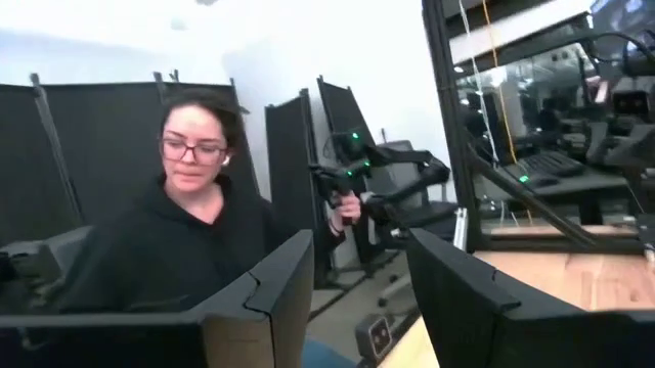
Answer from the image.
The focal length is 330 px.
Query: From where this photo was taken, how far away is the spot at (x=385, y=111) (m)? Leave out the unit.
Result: 2.725
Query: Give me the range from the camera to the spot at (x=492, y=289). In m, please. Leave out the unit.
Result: 0.066
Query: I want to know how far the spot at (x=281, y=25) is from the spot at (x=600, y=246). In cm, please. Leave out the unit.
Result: 260.7
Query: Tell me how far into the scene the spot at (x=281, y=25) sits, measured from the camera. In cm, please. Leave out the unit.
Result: 265.0
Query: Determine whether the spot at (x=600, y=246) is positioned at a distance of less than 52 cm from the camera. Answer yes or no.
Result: no
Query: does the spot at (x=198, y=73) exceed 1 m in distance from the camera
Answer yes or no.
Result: yes
